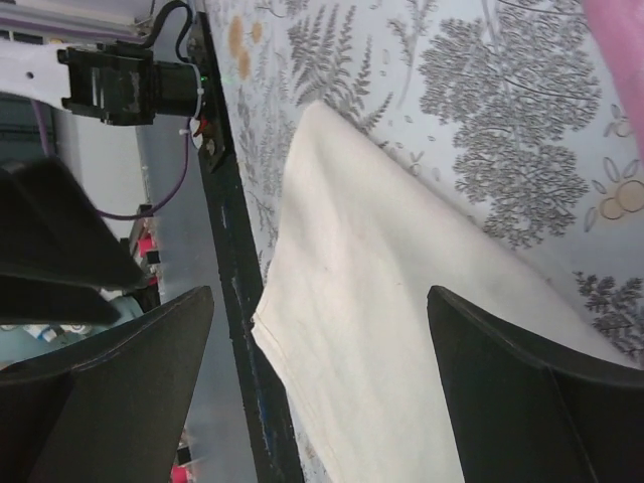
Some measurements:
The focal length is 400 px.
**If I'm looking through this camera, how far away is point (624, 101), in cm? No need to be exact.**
Approx. 14cm

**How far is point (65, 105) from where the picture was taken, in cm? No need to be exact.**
Approx. 42cm

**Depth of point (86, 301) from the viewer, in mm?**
Approx. 263mm

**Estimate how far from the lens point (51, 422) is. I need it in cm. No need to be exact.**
Approx. 6cm

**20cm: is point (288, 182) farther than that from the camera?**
Yes

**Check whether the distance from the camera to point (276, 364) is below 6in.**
No

